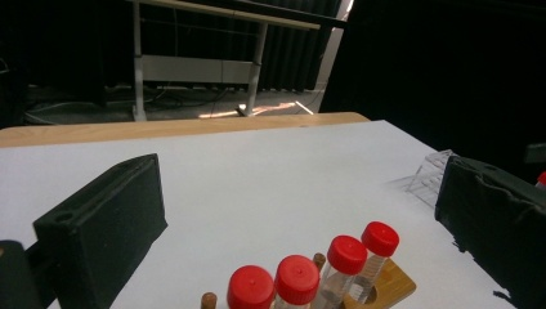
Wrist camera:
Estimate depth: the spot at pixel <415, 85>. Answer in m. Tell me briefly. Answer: 1.258 m, roughly.
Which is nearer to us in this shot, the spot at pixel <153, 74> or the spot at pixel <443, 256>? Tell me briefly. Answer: That's the spot at pixel <443, 256>.
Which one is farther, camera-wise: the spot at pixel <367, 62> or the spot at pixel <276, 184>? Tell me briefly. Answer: The farther one is the spot at pixel <367, 62>.
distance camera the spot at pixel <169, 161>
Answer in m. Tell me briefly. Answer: 0.408 m or so.
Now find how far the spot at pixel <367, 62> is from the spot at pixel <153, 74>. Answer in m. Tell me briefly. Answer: Estimated: 1.242 m.
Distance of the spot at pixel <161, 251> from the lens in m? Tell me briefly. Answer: 0.280 m.
